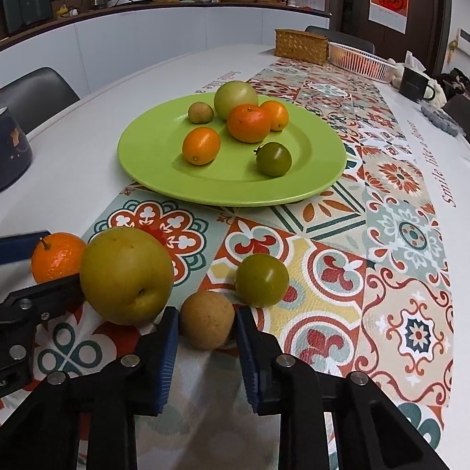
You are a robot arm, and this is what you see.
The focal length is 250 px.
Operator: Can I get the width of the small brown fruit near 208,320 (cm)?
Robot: 2.5 cm
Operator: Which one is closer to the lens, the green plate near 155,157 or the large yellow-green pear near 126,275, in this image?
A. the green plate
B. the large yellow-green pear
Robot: B. the large yellow-green pear
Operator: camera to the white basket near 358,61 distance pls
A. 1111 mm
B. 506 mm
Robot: B. 506 mm
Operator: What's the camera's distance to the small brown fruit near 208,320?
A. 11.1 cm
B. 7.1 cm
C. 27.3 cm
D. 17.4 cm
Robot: A. 11.1 cm
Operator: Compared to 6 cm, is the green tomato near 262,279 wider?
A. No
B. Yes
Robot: A. No
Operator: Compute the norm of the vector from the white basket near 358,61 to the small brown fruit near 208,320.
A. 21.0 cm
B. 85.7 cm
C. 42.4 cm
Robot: B. 85.7 cm
